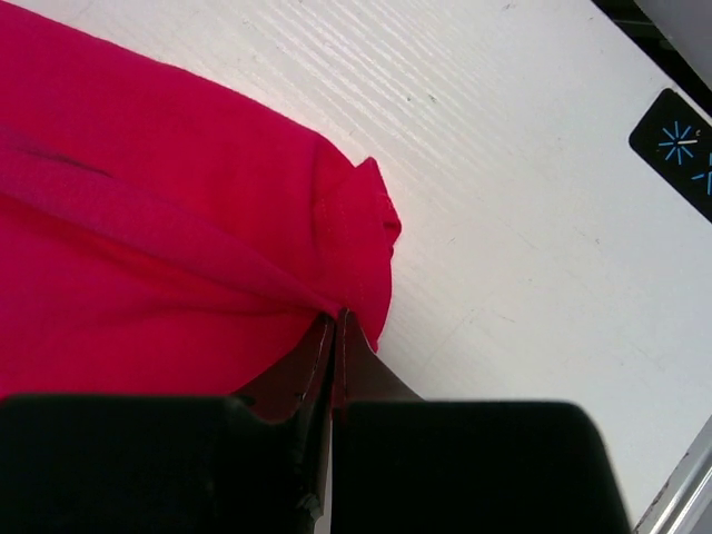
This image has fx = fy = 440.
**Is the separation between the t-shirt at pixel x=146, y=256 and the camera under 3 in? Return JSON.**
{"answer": false}

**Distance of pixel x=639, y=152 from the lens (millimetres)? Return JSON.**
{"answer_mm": 196}

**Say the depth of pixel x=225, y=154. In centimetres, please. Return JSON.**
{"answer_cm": 15.5}

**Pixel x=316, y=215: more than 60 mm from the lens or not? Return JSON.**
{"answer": true}

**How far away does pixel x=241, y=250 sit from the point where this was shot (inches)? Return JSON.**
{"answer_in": 5.8}

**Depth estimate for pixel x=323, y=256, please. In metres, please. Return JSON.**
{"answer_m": 0.159}

